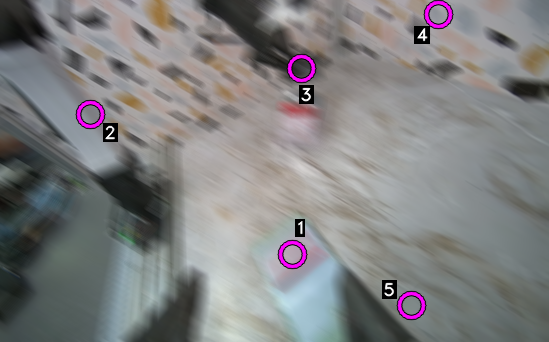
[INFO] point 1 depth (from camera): 298 mm
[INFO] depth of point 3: 405 mm
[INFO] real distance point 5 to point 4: 565 mm
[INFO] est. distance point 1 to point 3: 341 mm
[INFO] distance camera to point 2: 319 mm
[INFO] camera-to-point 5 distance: 230 mm
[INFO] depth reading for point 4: 436 mm
